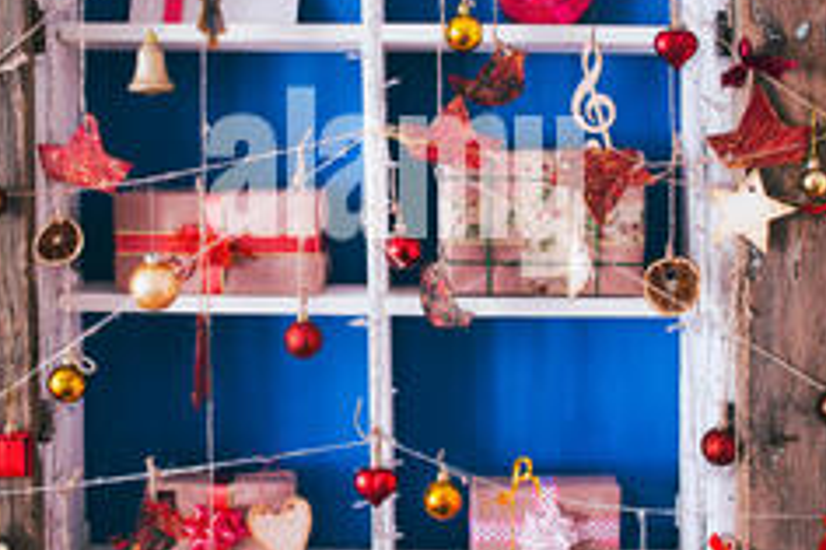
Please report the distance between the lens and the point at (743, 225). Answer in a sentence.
It's about 111.3 cm away.
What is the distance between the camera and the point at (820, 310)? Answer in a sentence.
The camera is 112.4 cm from the point at (820, 310).
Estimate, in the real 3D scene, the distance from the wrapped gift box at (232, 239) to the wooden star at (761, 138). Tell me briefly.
56.3 cm or so.
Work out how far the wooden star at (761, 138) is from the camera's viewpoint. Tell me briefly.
Estimated at 110.7 cm.
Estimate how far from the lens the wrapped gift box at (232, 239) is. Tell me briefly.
About 122.3 cm.
